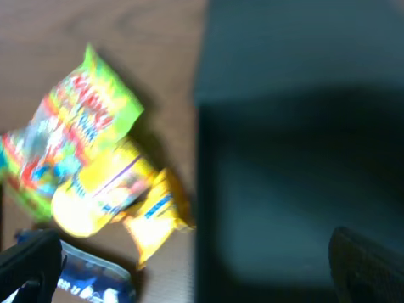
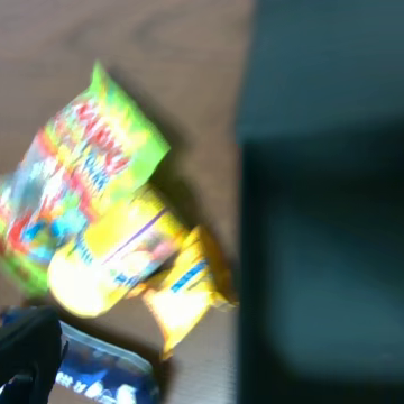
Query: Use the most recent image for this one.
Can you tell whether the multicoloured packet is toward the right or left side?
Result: left
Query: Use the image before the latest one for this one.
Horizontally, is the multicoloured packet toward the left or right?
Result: left
